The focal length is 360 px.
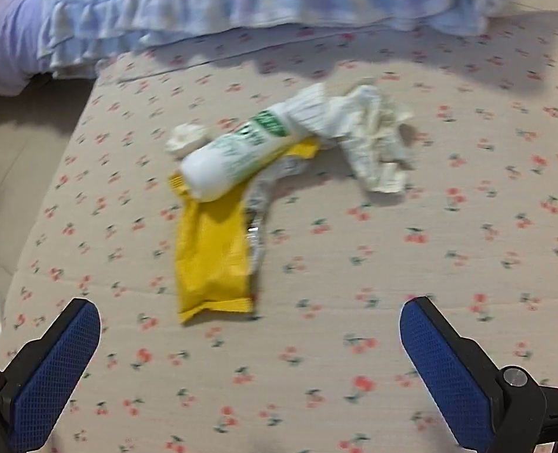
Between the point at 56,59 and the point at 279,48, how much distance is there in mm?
371

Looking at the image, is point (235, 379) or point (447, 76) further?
point (447, 76)

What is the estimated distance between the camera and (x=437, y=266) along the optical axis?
0.222 metres

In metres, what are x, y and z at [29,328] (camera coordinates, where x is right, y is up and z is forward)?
(-0.227, -0.100, 0.268)

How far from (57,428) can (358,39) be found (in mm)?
451

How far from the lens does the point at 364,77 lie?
306 millimetres

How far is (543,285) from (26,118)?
4.571ft

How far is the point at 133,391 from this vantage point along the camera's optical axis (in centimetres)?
22.8

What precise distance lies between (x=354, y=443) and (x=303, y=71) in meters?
0.312

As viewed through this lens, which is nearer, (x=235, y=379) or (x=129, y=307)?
(x=235, y=379)

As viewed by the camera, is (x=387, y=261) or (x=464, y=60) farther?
(x=464, y=60)

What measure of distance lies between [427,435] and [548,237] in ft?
0.510

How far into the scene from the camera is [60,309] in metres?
0.271

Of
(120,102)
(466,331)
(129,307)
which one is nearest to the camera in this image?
(466,331)

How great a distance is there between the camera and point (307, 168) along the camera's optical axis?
0.277 m

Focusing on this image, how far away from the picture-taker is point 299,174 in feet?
0.908

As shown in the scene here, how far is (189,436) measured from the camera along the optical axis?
0.207m

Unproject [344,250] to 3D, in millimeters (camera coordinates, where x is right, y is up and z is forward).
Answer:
(45, -17, 243)

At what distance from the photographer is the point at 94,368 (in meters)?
0.240

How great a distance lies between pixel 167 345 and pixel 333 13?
0.306m

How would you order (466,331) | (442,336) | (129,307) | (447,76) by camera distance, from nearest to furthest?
(442,336) < (466,331) < (129,307) < (447,76)

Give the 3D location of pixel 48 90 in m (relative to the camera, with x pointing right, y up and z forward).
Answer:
(-0.825, 0.481, 1.046)

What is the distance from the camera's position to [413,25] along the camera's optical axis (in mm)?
293
